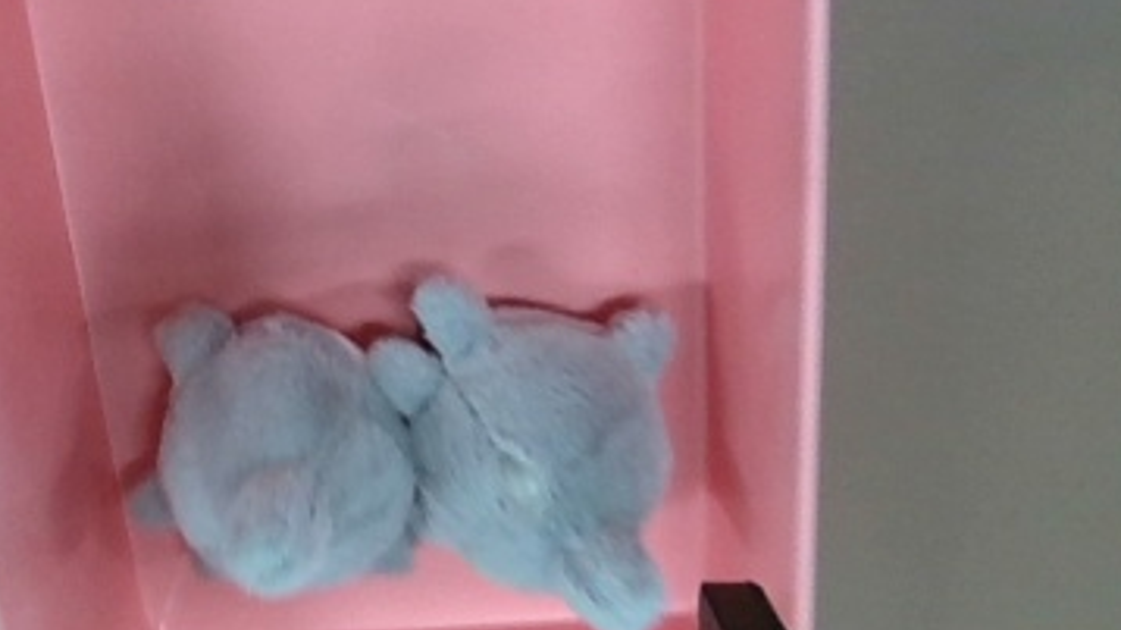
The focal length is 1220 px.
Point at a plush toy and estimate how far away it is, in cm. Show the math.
Position in the image: (543, 449)
Endpoints: (416, 455), (669, 466)
Size in the image = √((669 - 416)² + (466 - 455)²) = 253 px
Actual size ≈ 8.1 cm
Depth = focal length × actual size / size in the image = 1220 × 8.1 / 253 = 39.1 cm
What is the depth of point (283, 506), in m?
0.35
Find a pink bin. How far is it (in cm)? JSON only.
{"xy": [292, 67], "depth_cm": 39.9}
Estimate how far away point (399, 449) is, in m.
0.39
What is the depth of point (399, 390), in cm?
39.5
